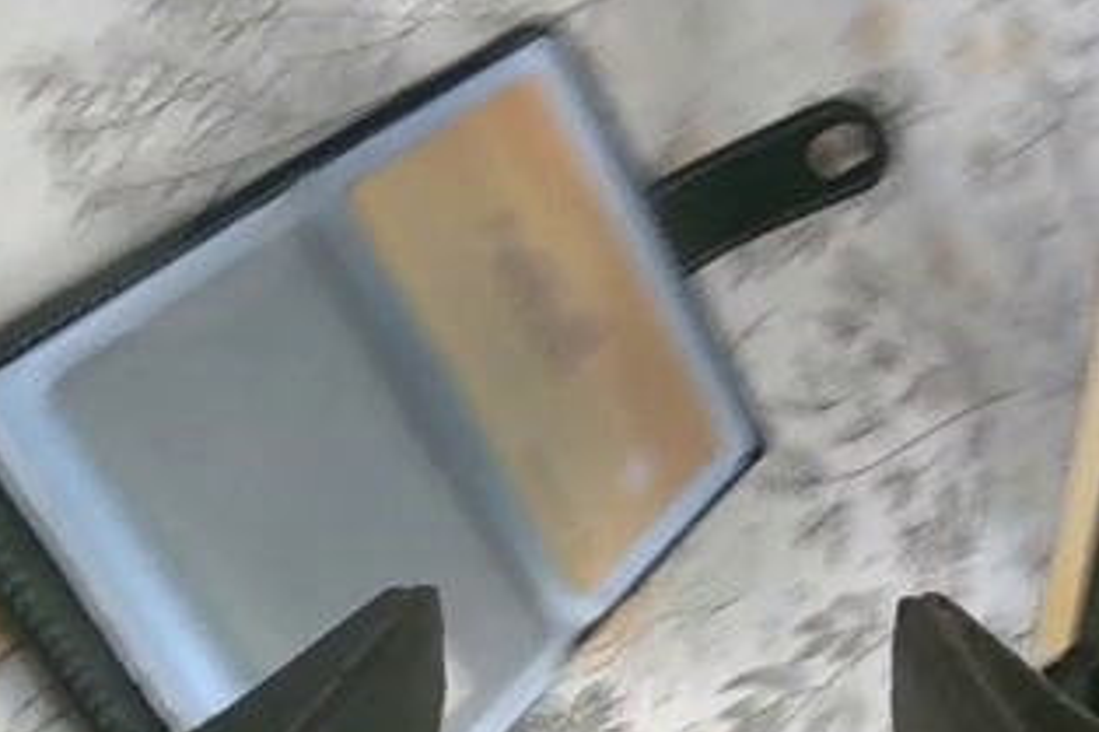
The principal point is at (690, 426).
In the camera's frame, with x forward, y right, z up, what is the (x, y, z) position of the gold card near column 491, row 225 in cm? (27.0, -3.6, 3.6)
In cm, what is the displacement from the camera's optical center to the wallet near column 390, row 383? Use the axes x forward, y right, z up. (24.9, -5.0, 0.7)
